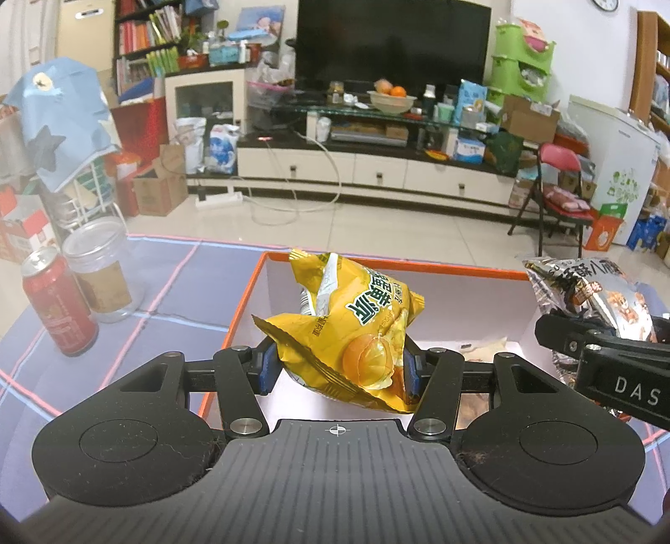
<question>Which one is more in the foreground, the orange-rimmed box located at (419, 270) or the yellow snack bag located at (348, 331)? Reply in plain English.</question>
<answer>Looking at the orange-rimmed box located at (419, 270) and the yellow snack bag located at (348, 331), the camera sits closer to the yellow snack bag.</answer>
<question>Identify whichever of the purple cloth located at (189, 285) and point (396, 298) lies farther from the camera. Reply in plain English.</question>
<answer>Checking the purple cloth located at (189, 285) against point (396, 298), the farther from the camera turns out to be the purple cloth located at (189, 285).</answer>
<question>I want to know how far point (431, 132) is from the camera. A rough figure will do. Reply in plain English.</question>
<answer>Relative to the camera, point (431, 132) sits at a depth of 1.5 meters.</answer>
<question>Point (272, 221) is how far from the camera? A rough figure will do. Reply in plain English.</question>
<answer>In camera coordinates, point (272, 221) has a depth of 1.4 meters.</answer>
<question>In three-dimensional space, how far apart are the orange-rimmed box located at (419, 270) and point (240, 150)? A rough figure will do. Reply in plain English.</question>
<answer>The straight-line distance between the orange-rimmed box located at (419, 270) and point (240, 150) is 1.4 meters.</answer>
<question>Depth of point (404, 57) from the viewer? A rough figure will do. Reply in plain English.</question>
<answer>From the viewpoint of this photo, point (404, 57) is 1.4 meters away.</answer>
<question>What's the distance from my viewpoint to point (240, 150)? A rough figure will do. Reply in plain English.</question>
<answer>The distance from the camera to point (240, 150) is 1.4 meters.</answer>
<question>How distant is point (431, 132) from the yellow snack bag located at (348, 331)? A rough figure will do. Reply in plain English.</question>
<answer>The distance of the yellow snack bag located at (348, 331) from point (431, 132) is about 1.6 meters.</answer>
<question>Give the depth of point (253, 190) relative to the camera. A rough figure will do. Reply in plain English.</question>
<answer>The camera sees point (253, 190) at a depth of 1.5 meters.</answer>
